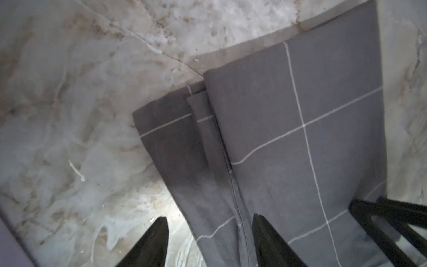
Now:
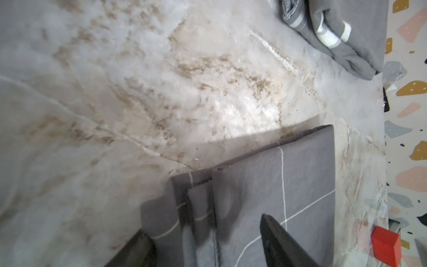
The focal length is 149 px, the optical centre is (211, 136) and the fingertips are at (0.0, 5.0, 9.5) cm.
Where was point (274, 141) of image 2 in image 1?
[282, 41]
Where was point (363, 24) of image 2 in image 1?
out of view
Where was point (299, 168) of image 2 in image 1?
[316, 64]
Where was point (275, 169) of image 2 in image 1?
[280, 67]
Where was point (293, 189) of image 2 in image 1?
[309, 89]
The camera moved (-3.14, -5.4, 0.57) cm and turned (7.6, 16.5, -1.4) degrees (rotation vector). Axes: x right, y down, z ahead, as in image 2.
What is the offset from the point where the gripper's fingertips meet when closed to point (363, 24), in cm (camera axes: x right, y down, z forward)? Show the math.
Match in image 1: out of view, so can't triangulate
Depth by eye ≈ 15.8 cm
Right of the camera ≈ 16.1 cm
Down from the camera ≈ -11.1 cm
Offset = (right, down, depth) - fingertips = (16.1, -11.1, 15.8) - (0.0, 5.0, 9.5) = (16.1, -16.1, 6.3) cm
Between the fingers? no
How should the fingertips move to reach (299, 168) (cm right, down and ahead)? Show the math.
Match in image 1: (316, 64)
Lens distortion: small, but non-square pixels can throw off triangulation
Depth by eye ≈ 13.0 cm
Right of the camera ≈ 7.6 cm
Down from the camera ≈ 2.6 cm
Offset = (right, down, depth) - fingertips = (7.6, 2.6, 13.0) - (0.0, 5.0, 9.5) = (7.6, -2.4, 3.5) cm
Between the fingers? no
